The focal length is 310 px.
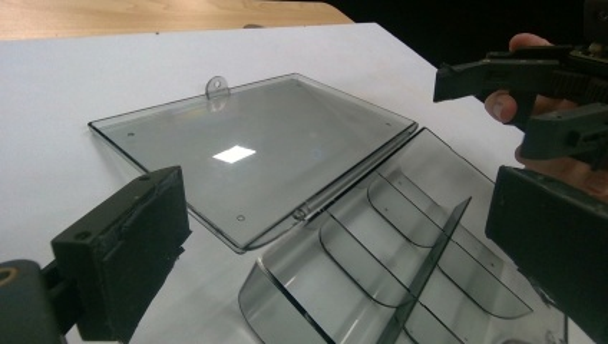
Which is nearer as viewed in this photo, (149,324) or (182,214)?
(182,214)

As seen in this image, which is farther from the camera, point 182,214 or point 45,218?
point 45,218

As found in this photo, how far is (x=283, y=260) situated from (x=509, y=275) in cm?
17.9

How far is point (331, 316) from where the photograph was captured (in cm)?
15.5

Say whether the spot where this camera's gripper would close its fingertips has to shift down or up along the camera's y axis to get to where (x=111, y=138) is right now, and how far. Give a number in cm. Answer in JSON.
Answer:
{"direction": "up", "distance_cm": 2.5}

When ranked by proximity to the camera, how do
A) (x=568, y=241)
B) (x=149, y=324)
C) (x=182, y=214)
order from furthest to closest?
(x=149, y=324) → (x=182, y=214) → (x=568, y=241)

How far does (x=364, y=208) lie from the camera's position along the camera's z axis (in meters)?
0.215

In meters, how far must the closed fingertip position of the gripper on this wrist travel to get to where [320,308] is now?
0.075

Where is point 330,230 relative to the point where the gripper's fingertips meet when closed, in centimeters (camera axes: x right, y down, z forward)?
(0.6, 2.9, 7.8)

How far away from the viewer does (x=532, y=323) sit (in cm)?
20.6

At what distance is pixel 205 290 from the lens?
14.0 cm

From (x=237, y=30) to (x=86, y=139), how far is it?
20.5 cm

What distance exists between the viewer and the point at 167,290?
0.439 ft

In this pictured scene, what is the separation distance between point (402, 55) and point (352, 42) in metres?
0.098

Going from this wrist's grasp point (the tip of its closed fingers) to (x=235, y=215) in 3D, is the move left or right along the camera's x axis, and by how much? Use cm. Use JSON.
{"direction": "left", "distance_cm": 4.0}

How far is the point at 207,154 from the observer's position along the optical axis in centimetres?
18.1

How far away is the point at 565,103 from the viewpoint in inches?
8.53

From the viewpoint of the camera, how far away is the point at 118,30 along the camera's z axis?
0.276 metres

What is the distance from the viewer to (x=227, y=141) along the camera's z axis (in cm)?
19.6

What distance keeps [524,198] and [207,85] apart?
0.218 m

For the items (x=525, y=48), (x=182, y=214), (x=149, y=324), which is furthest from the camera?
(x=525, y=48)

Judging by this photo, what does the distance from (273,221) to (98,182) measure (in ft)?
0.308

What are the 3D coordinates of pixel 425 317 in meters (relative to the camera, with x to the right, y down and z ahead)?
(0.069, 0.083, 0.174)

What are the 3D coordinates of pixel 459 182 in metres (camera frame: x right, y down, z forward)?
(0.118, 0.009, 0.233)

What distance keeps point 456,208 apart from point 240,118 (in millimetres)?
174

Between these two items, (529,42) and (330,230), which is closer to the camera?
(330,230)

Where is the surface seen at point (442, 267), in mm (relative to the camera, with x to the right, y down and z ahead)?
(93, 64, 205)
